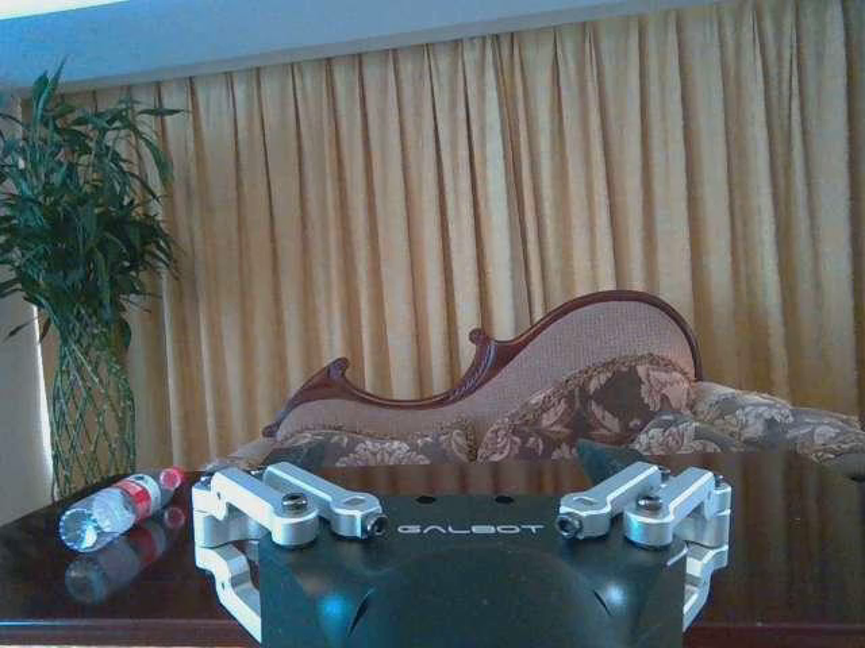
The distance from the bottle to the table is 79.8 centimetres.
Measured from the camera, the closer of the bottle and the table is the table.
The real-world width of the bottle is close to 6.2 centimetres.
